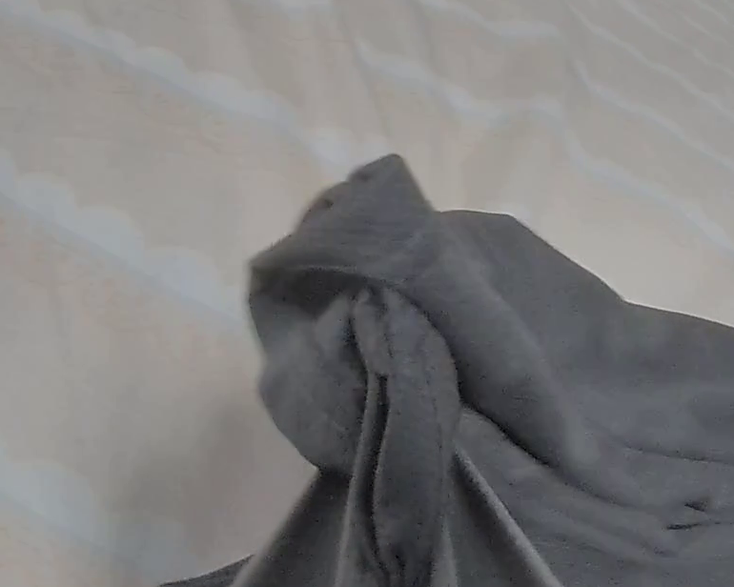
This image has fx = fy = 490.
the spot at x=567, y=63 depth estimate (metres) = 0.28
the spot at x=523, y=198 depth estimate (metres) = 0.21
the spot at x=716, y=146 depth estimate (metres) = 0.30
